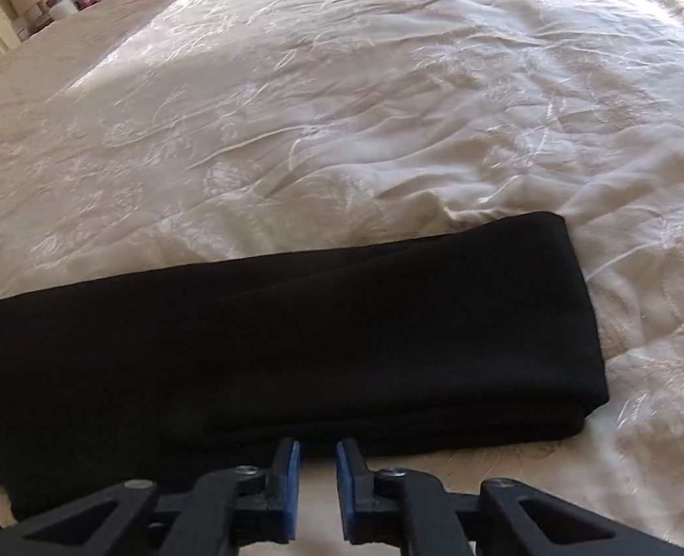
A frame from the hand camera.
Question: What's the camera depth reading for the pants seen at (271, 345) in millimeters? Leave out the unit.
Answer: 278

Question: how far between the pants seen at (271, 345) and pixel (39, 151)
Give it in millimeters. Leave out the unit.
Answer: 604

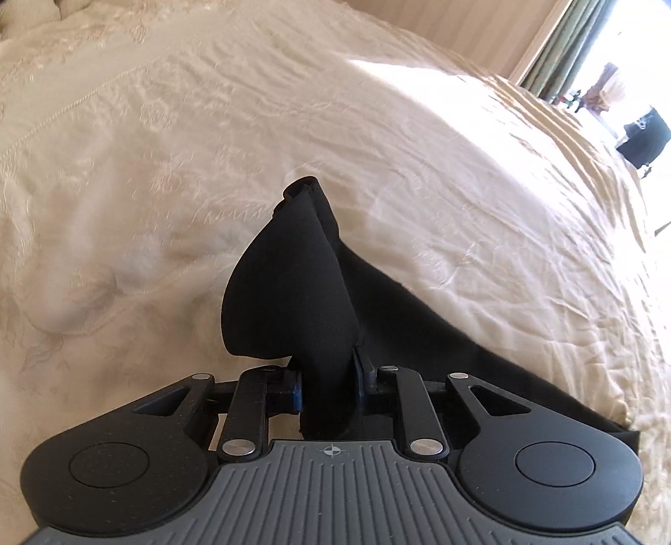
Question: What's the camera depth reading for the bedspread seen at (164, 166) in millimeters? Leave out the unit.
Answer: 245

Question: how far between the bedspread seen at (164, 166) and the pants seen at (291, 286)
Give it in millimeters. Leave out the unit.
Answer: 213

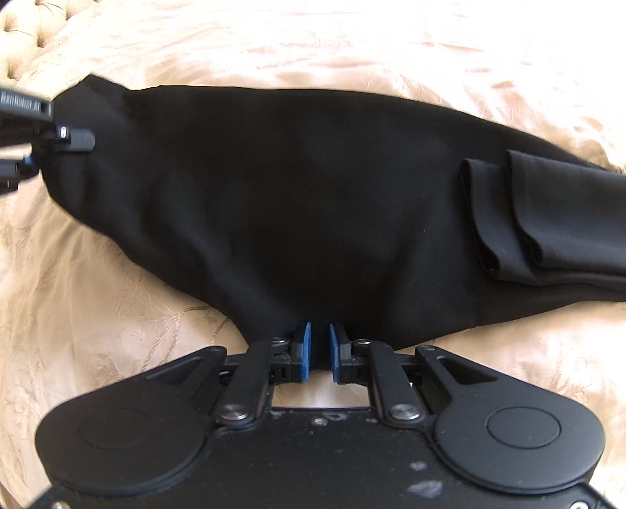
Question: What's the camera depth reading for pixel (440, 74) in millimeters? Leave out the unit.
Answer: 210

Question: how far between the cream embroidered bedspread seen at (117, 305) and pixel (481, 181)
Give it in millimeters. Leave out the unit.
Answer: 260

